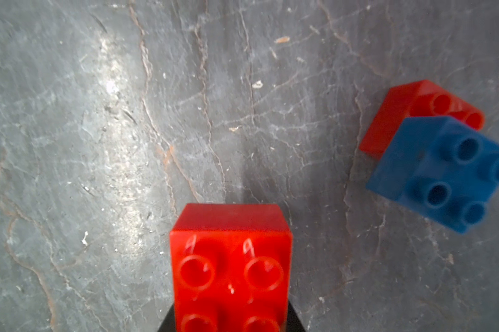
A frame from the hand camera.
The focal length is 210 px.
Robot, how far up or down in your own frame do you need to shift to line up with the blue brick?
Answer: 58mm up
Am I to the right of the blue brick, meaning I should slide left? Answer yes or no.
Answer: no
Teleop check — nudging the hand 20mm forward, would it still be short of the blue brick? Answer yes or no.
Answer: no
